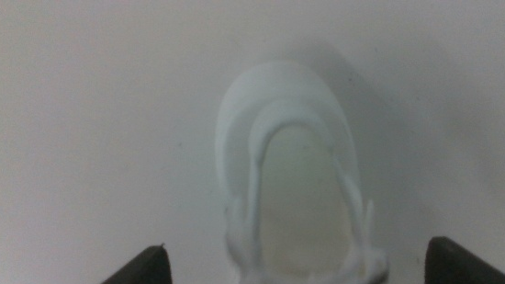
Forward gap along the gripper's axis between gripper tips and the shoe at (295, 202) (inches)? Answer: about 2.0 in
